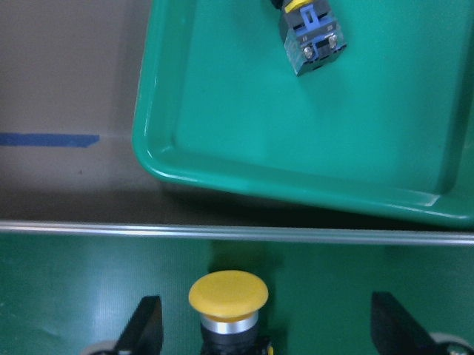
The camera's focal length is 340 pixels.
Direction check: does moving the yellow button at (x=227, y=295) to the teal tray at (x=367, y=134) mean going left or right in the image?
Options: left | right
right
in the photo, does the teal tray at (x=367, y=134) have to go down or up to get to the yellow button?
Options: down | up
down
